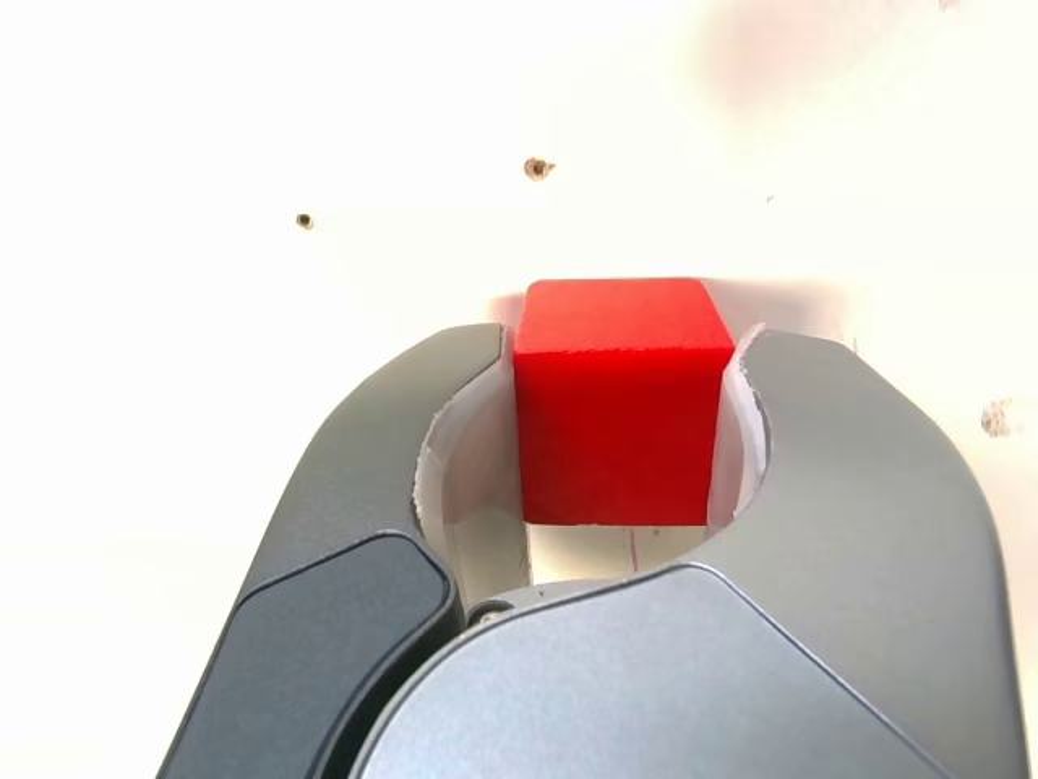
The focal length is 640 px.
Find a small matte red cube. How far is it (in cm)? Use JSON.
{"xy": [620, 400], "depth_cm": 11.2}
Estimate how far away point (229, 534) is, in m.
0.198
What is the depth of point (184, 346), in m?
0.170
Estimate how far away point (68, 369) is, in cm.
17.9
